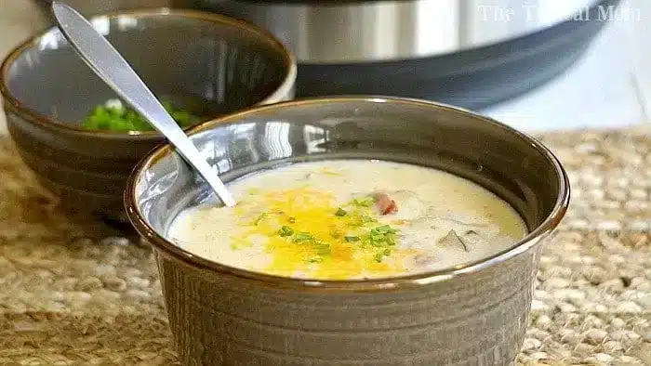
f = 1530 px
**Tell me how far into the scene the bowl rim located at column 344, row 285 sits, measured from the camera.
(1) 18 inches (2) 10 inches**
1

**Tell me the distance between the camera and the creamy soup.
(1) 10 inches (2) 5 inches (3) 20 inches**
3

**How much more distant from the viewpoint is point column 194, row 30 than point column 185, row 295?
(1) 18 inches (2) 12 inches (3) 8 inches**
3

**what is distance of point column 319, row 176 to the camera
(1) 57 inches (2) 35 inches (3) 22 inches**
3

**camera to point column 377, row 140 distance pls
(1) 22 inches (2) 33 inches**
1

